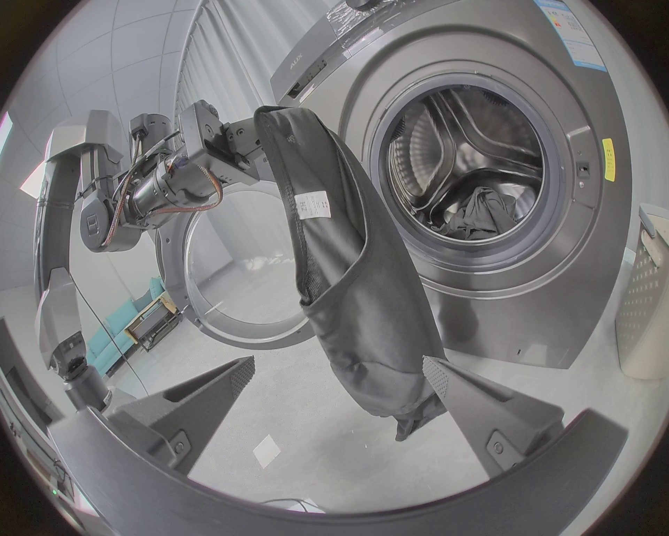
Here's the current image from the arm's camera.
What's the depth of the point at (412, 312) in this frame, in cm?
19.7 centimetres
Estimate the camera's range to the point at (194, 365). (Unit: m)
0.929 metres
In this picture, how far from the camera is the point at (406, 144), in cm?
49.9 centimetres
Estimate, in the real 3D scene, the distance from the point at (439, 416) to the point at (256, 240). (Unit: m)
0.592 metres
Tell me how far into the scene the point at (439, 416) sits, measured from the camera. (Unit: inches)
13.1 inches
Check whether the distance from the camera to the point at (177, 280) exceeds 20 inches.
nope
